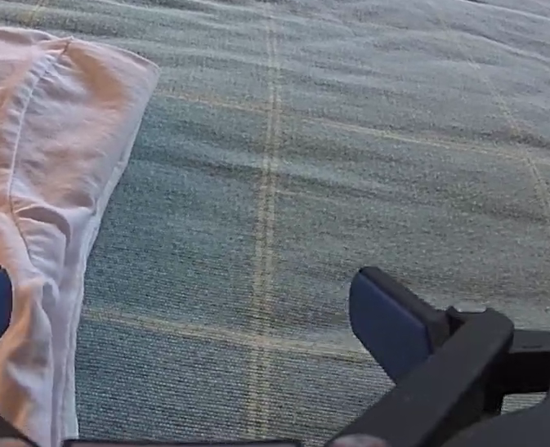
The camera sees the spot at pixel (428,284) at a depth of 26.4 cm.
The spot at pixel (519,172) is at a depth of 34.0 cm.
Along the camera's viewing axis, the spot at pixel (49,20) is 35.1 cm out.
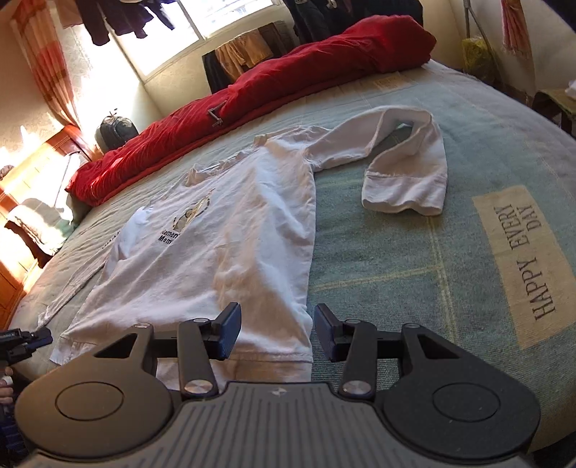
The camera sees the spot at pixel (313,280) at a depth of 24.3 cm.
The spot at pixel (237,30) is at a depth of 181.8 cm.
Along the camera's viewing axis, the spot at pixel (482,147) is 26.0 cm out.
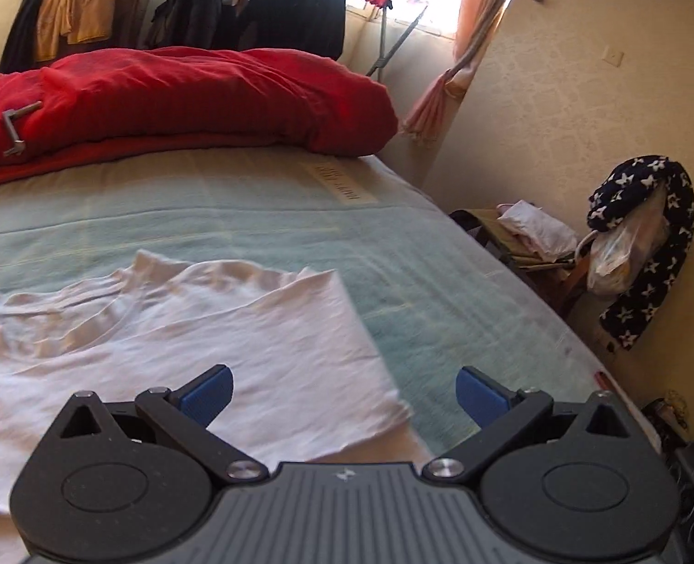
The camera sees the spot at pixel (388,281) at a depth of 40.2 cm.
The spot at pixel (552,61) is at a depth of 110.7 cm.
Along the camera's viewing axis, the spot at pixel (598,379) is 41.3 cm out.
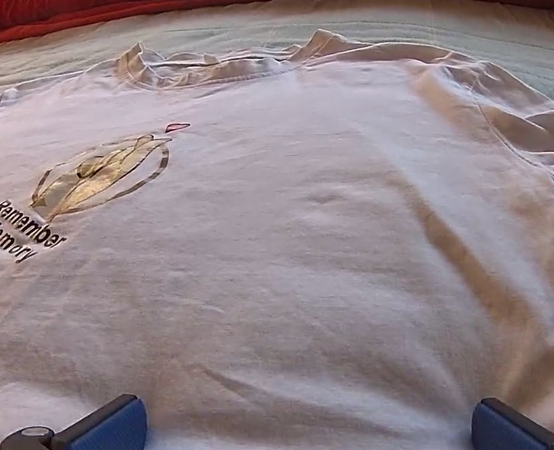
The camera sees the spot at pixel (391,183) at a depth of 22.2 cm.
The spot at pixel (353,305) is at a depth of 16.8 cm.
Along the camera's viewing axis, the spot at pixel (236,40) is 48.9 cm out.
